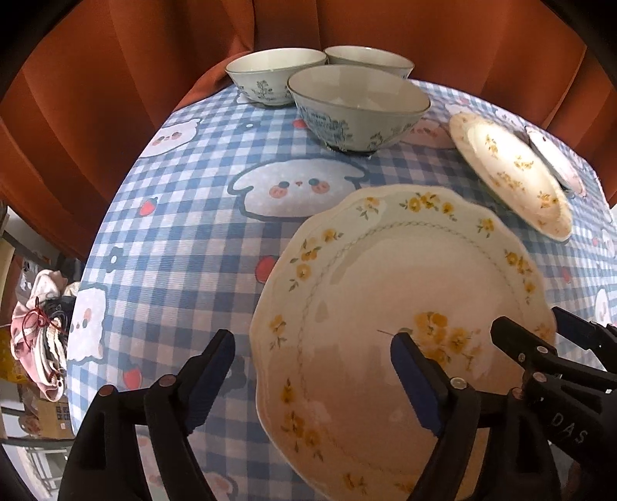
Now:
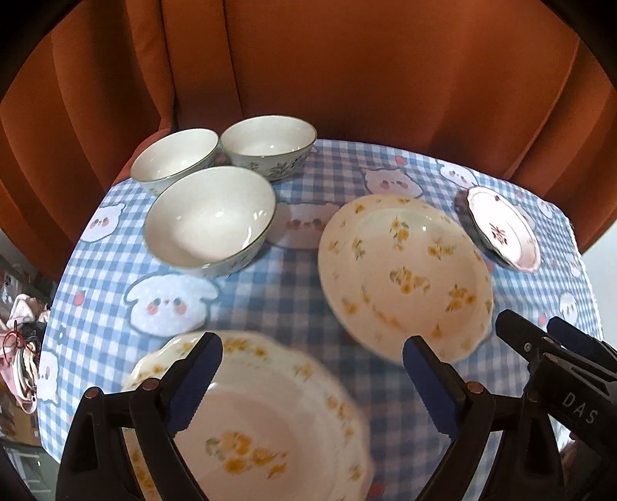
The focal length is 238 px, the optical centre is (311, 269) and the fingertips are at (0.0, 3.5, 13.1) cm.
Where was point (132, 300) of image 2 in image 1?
[243, 188]
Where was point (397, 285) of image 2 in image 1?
[504, 182]
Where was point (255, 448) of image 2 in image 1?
[451, 329]
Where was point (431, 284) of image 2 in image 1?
[524, 187]
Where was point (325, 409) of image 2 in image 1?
[505, 265]
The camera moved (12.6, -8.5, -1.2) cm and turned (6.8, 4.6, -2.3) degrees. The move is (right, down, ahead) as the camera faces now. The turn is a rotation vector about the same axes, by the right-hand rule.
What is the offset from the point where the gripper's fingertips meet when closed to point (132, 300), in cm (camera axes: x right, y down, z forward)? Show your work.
Same point in image 1: (243, 188)
Lens distortion: too large to triangulate
Depth by eye: about 20.9 cm
Right of the camera: about -20.0 cm
Down from the camera: about 3.5 cm
From the fingertips = (right, down, depth) - fingertips = (-20.0, 3.5, 20.9) - (0.0, 3.5, 13.1) = (-20.0, 0.0, 7.8) cm
Between the fingers? no
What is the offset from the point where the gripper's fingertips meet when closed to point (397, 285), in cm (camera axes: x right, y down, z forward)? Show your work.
Same point in image 1: (504, 182)
Lens distortion: too large to triangulate
Depth by eye: about 23.7 cm
Right of the camera: about 9.0 cm
Down from the camera: about 1.6 cm
From the fingertips = (right, down, depth) - fingertips = (9.0, 1.6, 23.7) - (0.0, 3.5, 13.1) = (9.0, -1.9, 10.6) cm
Between the fingers? no
